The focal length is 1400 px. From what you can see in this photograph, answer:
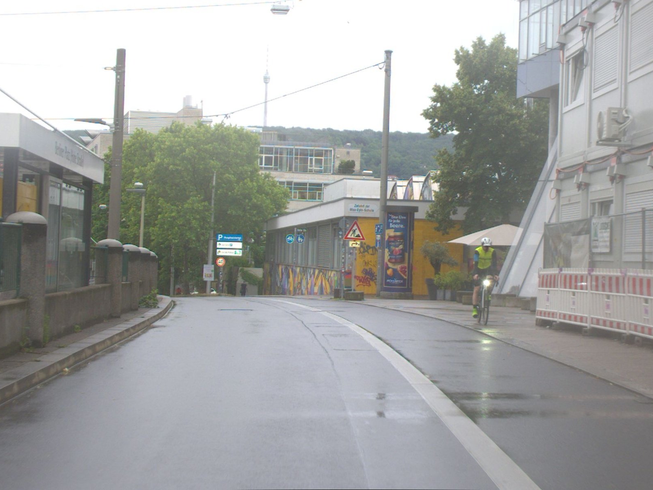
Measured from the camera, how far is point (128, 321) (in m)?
22.9

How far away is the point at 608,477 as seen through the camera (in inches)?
346

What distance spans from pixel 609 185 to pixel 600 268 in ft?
5.33

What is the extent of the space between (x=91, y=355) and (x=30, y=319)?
3.47 ft

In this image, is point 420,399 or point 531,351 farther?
point 531,351

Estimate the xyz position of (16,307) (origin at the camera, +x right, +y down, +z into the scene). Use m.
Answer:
(-3.41, 0.68, 15.40)

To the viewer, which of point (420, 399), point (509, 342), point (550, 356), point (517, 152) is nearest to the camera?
point (420, 399)

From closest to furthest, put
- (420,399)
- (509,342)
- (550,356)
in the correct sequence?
(420,399), (550,356), (509,342)

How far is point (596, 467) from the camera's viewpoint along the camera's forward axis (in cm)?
908

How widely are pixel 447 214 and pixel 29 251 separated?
152 feet

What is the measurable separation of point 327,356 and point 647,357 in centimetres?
407

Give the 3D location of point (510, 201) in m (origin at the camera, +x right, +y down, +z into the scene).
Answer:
(8.07, -1.91, 61.20)

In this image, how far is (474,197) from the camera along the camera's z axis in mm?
62855

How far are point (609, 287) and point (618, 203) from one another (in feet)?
6.38

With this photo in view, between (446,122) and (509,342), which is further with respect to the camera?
(446,122)

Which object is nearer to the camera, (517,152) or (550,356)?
(550,356)

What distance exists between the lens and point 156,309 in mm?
28979

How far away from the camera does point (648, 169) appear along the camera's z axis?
2161 centimetres

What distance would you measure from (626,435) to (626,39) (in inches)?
546

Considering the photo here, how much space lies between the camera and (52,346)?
16.9 meters

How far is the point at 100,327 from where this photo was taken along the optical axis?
21336 millimetres

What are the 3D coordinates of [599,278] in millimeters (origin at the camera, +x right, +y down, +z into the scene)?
(4602, 555, 23504)

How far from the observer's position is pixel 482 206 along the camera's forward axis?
6213cm
